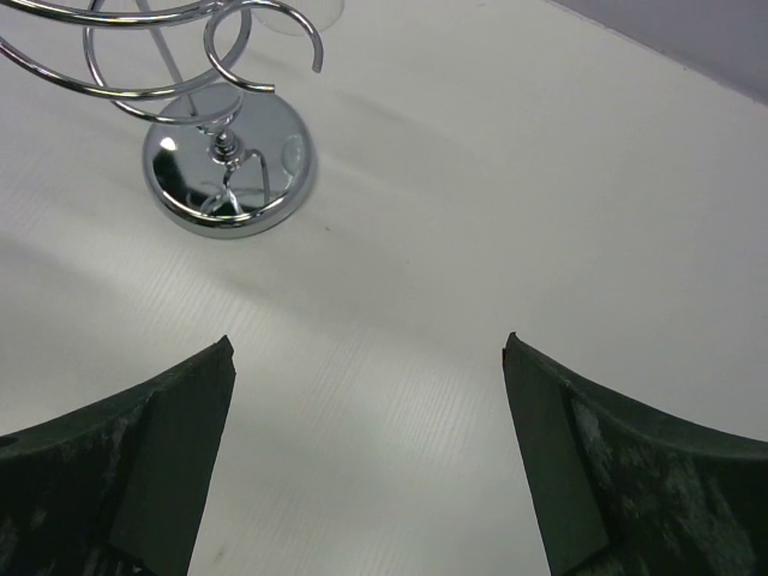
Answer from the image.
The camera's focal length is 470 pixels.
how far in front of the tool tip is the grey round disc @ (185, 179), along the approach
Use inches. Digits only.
9.6
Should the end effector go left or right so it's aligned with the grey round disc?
left
